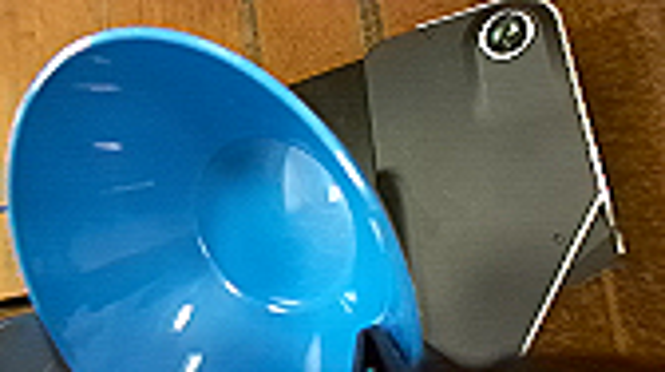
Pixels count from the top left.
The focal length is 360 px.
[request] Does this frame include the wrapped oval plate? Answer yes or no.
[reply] No.
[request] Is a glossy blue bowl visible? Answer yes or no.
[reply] Yes.
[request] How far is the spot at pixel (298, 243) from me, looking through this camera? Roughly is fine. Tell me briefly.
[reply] The camera is 160 millimeters from the spot at pixel (298, 243).
